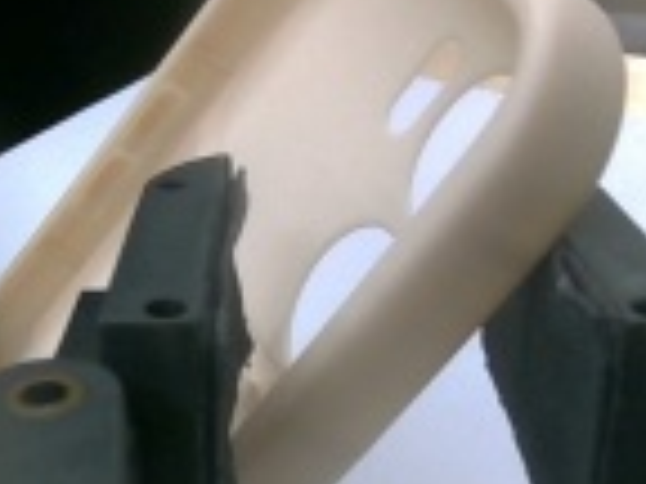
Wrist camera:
Point (x=334, y=51) and point (x=576, y=266): which is further from the camera?
Answer:
point (x=334, y=51)
Compute the norm of the vector from point (x=82, y=472) to point (x=42, y=293). (in centimeters) Just the number.
Answer:
11.2
Is point (x=621, y=315) out past 10 centimetres from the camera?
Answer:
No.
Find out if point (x=42, y=293) is farther than 40 centimetres from the camera
Answer:
No.
Depth reading at point (x=82, y=472), in centimeters? Just the number.
Answer:
6.2
How far off is point (x=580, y=450) from whoever took this picture, in centimeters? Just the number.
Answer:
7.9
What is the distance between the camera and point (x=172, y=432), in centimeters? Just the number.
Answer:
7.6
